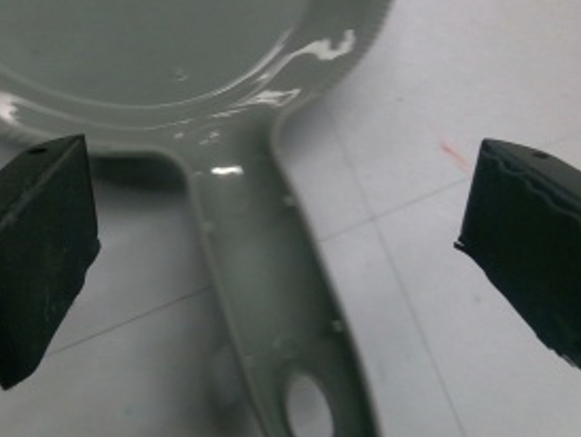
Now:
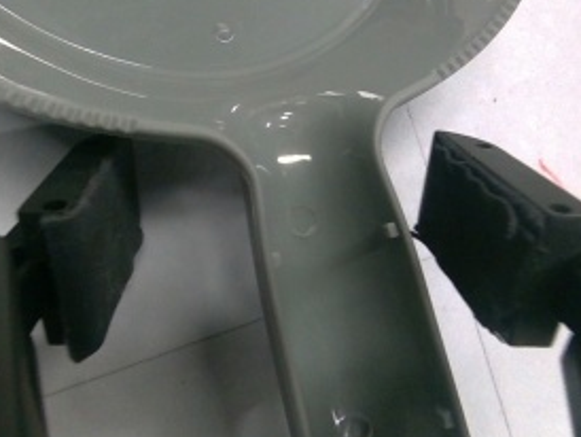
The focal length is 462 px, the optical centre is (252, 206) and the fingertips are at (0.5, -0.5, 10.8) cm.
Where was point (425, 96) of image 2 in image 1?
[341, 104]
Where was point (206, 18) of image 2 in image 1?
[165, 65]
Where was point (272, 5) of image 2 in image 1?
[213, 49]
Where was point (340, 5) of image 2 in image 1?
[266, 42]
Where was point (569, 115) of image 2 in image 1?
[465, 104]
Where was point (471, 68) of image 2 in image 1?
[376, 77]
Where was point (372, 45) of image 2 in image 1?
[290, 71]
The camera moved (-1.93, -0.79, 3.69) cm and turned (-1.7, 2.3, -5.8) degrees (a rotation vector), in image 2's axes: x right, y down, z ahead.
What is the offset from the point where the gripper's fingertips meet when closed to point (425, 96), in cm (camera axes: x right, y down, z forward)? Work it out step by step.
Same point in image 1: (341, 104)
Lens distortion: small
Corrected for the turn = (341, 104) rotated by (1.7, -2.3, 5.8) degrees = (333, 99)
Shift in x = 333 - 425 = -92 px
Pixels from centre = 333 - 252 = 81 px
Depth = (focal length × move right - pixels from centre × move ahead) / shift = (462 × (-1.93) - 81 × 3.69) / (-92) = (-891.66 - 298.89) / (-92) = -1190.55 / (-92) = 12.9 cm
Right of the camera = (x - centre x) × depth / focal length = (425 - 252) × 12.9 / 462 = 4.8 cm
Down from the camera = (y - centre y) × depth / focal length = (96 - 206) × 12.9 / 462 = -3.1 cm
Offset = (right, down, depth) - fingertips = (4.8, -3.1, 12.9) - (0.5, -0.5, 10.8) = (4.3, -2.6, 2.1) cm
Between the fingers? no
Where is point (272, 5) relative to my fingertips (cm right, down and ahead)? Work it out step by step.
Same point in image 1: (213, 49)
Lens distortion: small
Corrected for the turn = (213, 49) rotated by (1.7, -2.3, 5.8) degrees = (211, 29)
Shift in x = 211 - 272 = -61 px
Pixels from centre = 211 - 252 = -41 px
Depth = (focal length × move right - pixels from centre × move ahead) / shift = (462 × (-1.93) - (-41) × 3.69) / (-61) = (-891.66 - (-151.29)) / (-61) = -740.37 / (-61) = 12.1 cm
Right of the camera = (x - centre x) × depth / focal length = (272 - 252) × 12.1 / 462 = 0.5 cm
Down from the camera = (y - centre y) × depth / focal length = (5 - 206) × 12.1 / 462 = -5.3 cm
Offset = (right, down, depth) - fingertips = (0.5, -5.3, 12.1) - (0.5, -0.5, 10.8) = (0.0, -4.8, 1.3) cm
Between the fingers? no
